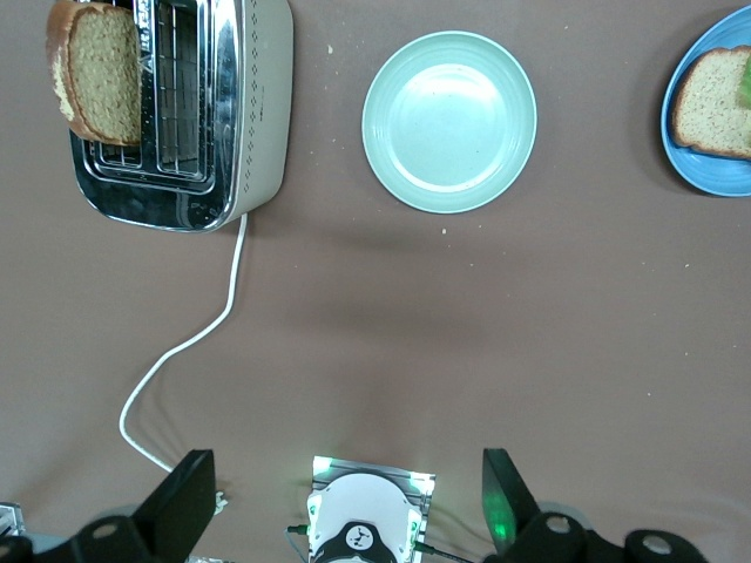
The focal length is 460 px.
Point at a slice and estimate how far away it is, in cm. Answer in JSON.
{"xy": [92, 35], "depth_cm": 34.4}
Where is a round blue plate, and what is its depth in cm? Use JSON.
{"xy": [450, 112], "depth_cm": 52.9}
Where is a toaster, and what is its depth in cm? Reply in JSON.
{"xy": [207, 163], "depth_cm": 39.6}
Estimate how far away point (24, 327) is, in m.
0.68
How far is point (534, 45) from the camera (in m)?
0.51
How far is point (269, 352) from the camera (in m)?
0.67
